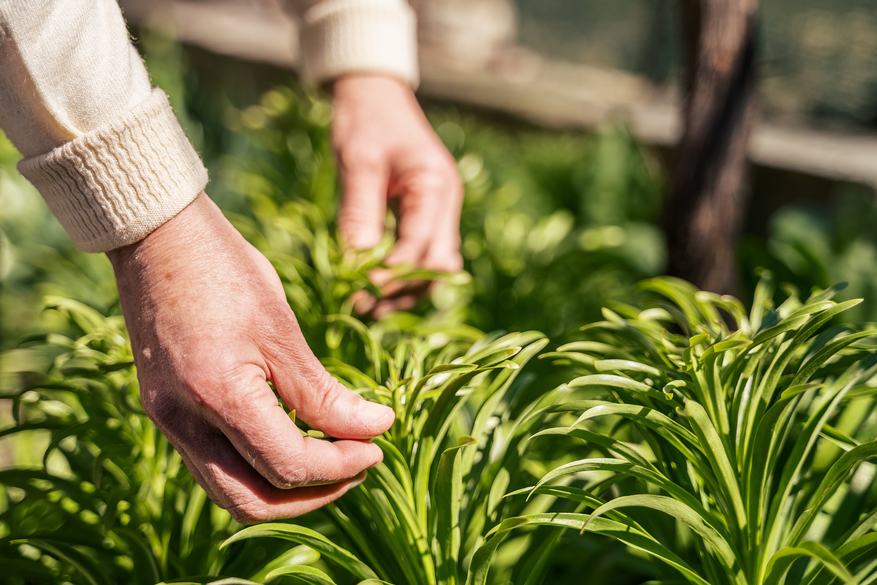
Operator: Where along the depth axis is the ribbed knit cuff seen at 120,177, counting from the camera?
Robot: 0.345 meters
Operator: What's the distance from my viewpoint to the spot at pixel 65,195?
Robot: 0.353 meters
Operator: how far away is the spot at pixel 281,502 from the camera in this shot
Robot: 0.347 meters
Operator: From the viewpoint of this shot, is the spot at pixel 81,82 under 0.54 meters away? Write 1 for yes and 0 for no.
Robot: 1
Operator: From the camera, how far is the spot at pixel 207,468?
Robot: 0.334 meters
